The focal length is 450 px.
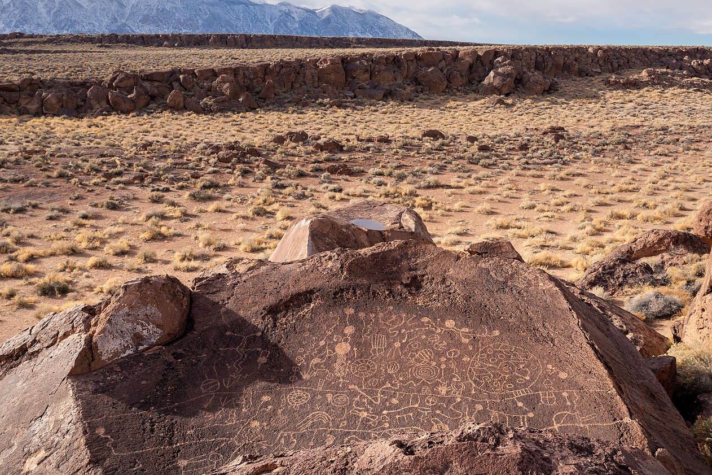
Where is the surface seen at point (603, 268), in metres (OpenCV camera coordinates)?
(4.89, 0.61, 8.97)

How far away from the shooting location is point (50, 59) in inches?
1675

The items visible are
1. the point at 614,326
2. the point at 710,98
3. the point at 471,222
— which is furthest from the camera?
the point at 710,98

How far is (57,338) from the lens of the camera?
4055 millimetres

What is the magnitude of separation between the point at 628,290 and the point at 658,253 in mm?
1318

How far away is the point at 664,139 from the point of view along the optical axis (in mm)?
25782

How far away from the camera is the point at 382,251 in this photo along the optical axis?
185 inches

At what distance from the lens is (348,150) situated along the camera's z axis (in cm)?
2401

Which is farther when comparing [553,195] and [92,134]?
[92,134]

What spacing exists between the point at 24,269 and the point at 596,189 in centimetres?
1816

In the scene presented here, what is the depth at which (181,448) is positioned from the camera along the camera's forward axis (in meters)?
3.05

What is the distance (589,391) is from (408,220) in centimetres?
510

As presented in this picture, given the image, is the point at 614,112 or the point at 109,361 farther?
the point at 614,112

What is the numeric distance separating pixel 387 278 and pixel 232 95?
113 ft

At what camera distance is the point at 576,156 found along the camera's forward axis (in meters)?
23.1

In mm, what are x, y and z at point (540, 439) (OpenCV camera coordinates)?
(967, 1062, 2375)

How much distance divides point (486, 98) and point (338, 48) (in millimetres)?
28756

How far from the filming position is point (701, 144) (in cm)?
2509

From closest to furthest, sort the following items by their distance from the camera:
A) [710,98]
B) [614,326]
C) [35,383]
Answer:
[35,383], [614,326], [710,98]

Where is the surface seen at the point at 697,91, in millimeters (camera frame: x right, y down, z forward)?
(31634, -13571, 42463)

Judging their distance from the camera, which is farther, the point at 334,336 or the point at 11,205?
the point at 11,205

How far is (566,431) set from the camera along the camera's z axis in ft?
10.1

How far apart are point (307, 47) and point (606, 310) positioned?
207ft
